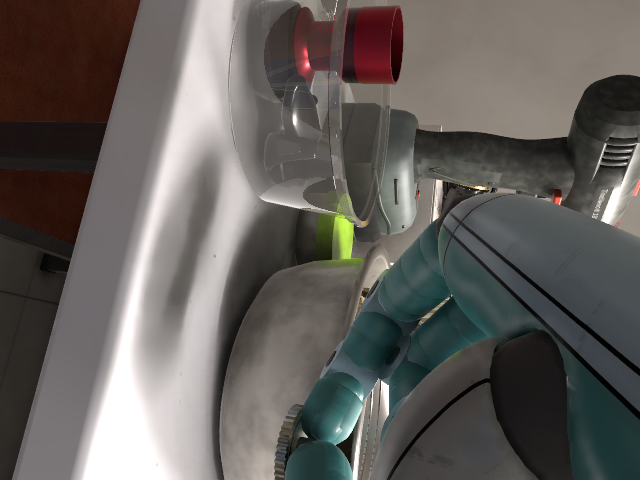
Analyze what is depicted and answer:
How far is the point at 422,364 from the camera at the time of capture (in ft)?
0.568

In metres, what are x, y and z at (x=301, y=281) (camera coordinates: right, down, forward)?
(-0.010, 0.022, 0.282)

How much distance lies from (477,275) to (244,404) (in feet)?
0.564

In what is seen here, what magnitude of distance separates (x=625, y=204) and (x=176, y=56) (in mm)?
334

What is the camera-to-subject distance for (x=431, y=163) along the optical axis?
39.7cm

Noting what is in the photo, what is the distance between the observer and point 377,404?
1.225 ft

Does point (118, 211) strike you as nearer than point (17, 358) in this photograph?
Yes

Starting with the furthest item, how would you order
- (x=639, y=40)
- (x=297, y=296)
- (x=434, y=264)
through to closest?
(x=639, y=40) > (x=297, y=296) > (x=434, y=264)

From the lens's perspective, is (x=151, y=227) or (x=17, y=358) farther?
(x=17, y=358)

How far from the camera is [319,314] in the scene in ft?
0.843

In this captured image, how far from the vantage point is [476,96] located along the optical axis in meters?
1.084

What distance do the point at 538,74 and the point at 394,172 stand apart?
0.830 meters

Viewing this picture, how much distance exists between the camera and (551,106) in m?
1.039

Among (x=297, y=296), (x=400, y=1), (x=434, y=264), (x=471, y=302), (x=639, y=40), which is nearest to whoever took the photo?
(x=471, y=302)

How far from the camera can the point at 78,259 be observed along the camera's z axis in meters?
0.196

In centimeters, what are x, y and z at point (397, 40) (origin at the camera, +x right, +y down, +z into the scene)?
(4.2, -10.7, 28.1)

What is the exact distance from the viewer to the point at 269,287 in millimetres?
289

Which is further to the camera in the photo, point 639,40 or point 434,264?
point 639,40

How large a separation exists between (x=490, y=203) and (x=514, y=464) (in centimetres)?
6.4

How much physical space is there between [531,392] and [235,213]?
20.7 cm

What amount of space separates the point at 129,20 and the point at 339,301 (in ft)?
4.253

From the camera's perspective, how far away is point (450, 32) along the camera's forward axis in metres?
1.140

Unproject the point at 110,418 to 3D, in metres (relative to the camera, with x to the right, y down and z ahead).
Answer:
(-0.073, 0.063, 0.183)
